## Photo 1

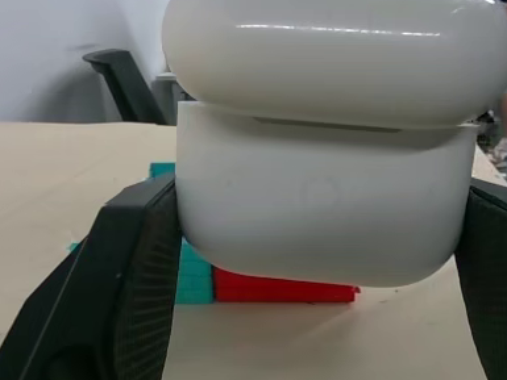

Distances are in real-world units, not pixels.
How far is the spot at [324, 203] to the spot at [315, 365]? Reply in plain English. About 18.2 cm apart.
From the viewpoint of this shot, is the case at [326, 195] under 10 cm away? yes
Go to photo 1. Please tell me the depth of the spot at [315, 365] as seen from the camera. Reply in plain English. About 24.5 cm.
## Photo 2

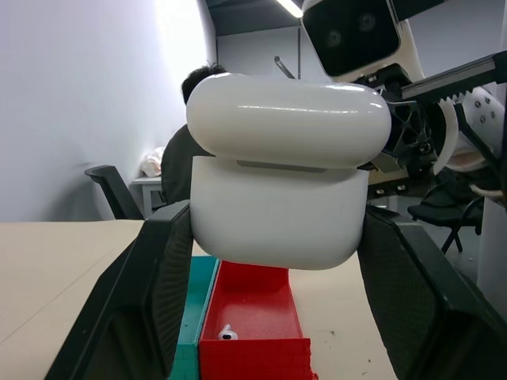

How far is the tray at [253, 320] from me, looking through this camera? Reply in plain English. The camera is 29.5 cm from the tray at [253, 320].
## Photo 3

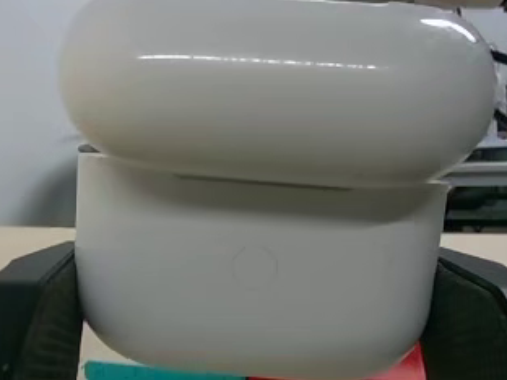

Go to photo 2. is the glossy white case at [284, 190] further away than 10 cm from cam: no
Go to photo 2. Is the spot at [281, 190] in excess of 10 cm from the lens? no
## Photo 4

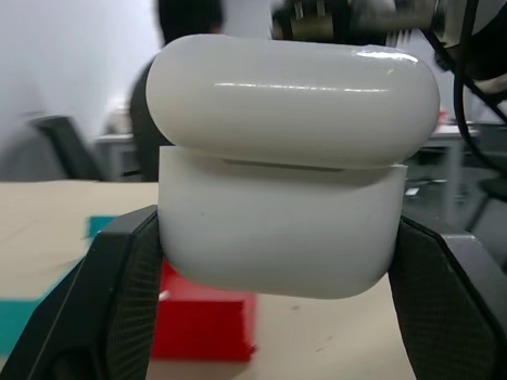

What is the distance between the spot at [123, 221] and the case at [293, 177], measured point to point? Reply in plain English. 3.6 cm
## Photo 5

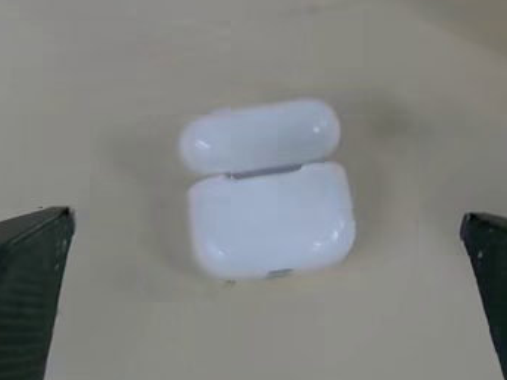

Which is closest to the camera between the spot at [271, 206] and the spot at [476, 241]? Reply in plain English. The spot at [476, 241] is nearer the lens.
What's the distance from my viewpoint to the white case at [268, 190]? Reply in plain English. Maybe 17.4 cm.
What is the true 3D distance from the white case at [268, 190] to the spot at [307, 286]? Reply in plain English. Roughly 3.2 cm in a straight line.
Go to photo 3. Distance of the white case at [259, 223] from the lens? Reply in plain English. Depth: 8.2 cm.
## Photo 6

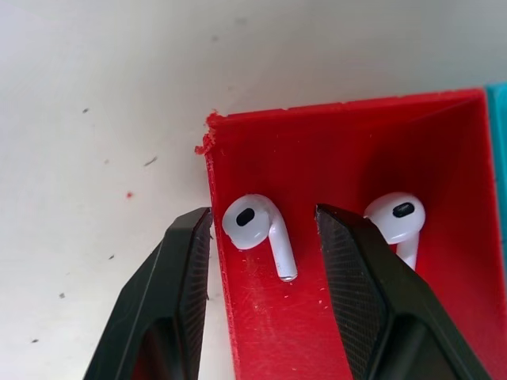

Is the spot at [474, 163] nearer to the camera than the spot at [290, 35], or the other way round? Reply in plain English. I'd say the spot at [474, 163].
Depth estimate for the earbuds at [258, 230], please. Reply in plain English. It's about 9.6 cm away.
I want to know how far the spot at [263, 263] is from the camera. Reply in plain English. Its depth is about 11.2 cm.
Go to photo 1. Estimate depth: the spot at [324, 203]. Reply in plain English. Looks like 8.3 cm.
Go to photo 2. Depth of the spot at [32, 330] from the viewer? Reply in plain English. 30.3 cm.
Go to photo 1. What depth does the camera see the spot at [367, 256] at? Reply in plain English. Somewhere near 8.5 cm.
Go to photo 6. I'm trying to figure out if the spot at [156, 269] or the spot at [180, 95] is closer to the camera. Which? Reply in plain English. The nearer one is the spot at [156, 269].
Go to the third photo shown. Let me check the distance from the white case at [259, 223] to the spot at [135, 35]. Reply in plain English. That's roughly 2.8 cm.
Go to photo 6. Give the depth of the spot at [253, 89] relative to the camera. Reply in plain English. About 11.0 cm.
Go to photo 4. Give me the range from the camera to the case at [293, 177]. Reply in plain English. 8.3 cm from the camera.
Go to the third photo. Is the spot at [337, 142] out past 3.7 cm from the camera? yes
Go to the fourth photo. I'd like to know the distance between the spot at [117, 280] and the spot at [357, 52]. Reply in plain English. The distance is about 5.7 cm.
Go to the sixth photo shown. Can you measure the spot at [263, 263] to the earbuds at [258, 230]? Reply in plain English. 2.1 cm or so.
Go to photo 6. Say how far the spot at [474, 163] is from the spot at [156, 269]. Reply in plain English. Approximately 8.5 cm.
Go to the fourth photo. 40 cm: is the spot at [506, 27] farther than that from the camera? no
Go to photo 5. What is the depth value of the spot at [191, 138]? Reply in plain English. About 18.2 cm from the camera.
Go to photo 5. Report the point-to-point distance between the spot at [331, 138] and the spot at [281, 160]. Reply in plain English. It comes to 1.8 cm.
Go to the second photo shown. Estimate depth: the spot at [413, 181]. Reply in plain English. It's 14.1 cm away.
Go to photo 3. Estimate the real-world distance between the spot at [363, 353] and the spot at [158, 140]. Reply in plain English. 3.9 cm or so.
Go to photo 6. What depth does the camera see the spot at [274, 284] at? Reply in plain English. 11.2 cm.
